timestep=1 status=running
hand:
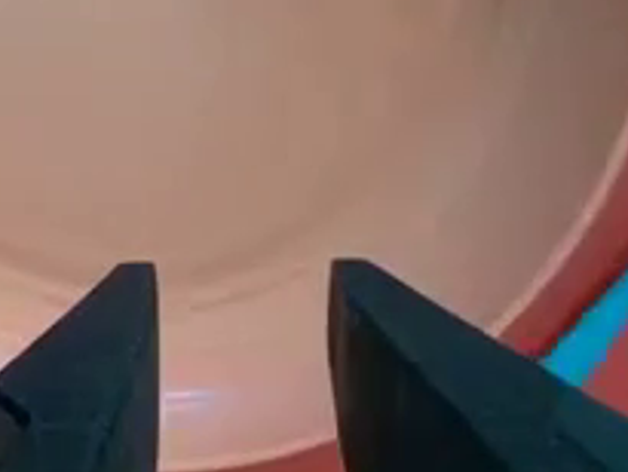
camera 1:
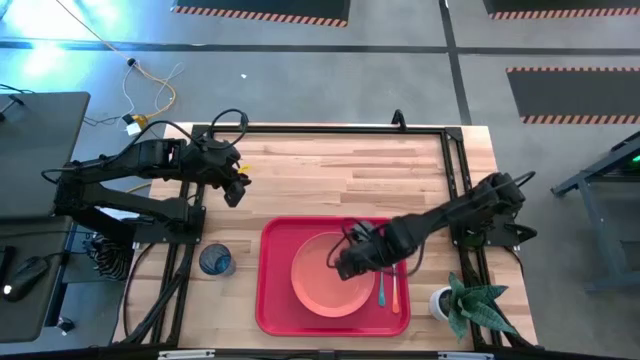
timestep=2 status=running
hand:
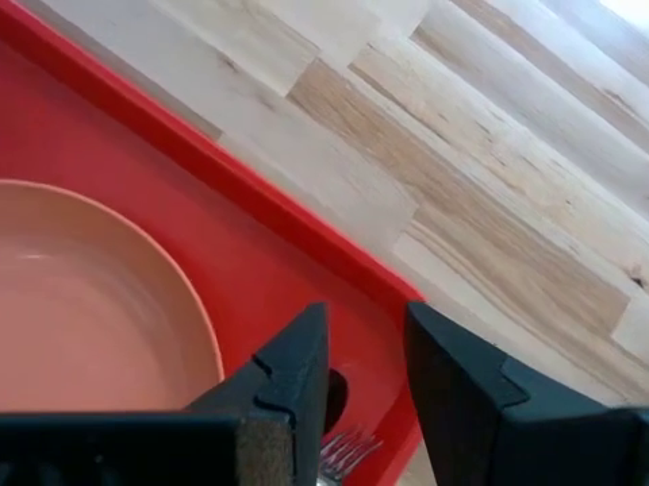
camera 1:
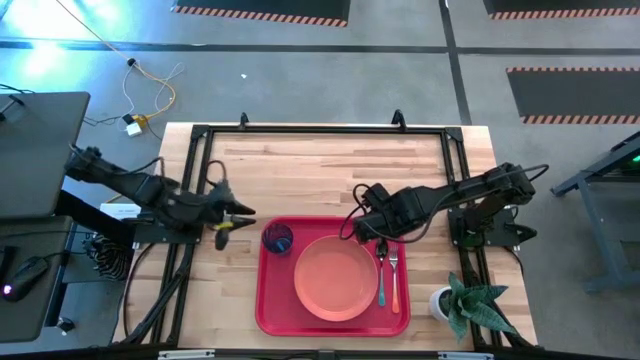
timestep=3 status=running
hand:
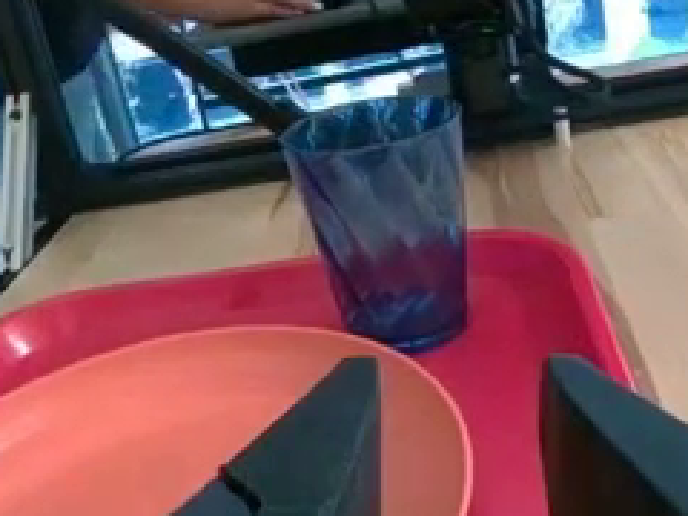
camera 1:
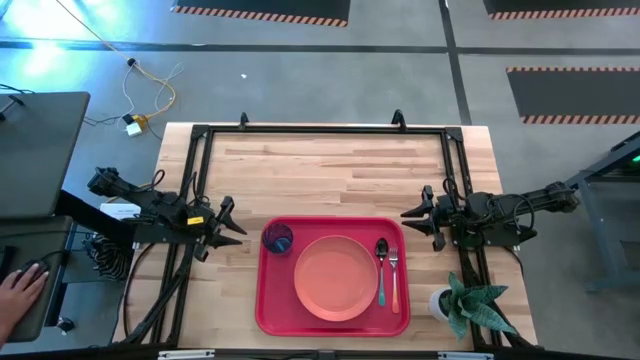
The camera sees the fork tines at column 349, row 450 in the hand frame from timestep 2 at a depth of 28.4cm.
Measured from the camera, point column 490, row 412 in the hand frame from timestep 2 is 6.2cm away.
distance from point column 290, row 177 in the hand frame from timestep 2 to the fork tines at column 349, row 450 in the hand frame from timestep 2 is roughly 18.4cm
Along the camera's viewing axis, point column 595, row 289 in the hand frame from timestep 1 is 25.9cm out.
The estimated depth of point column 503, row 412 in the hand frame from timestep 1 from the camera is 7.6cm.
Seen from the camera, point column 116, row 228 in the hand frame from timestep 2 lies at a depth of 25.3cm.
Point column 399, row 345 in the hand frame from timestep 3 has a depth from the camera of 47.3cm.
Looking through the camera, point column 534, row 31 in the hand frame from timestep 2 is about 32.7cm away.
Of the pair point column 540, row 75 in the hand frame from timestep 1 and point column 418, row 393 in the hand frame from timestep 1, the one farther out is point column 540, row 75 in the hand frame from timestep 1.
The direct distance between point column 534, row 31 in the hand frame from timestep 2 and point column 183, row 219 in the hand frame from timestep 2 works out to 29.1cm.
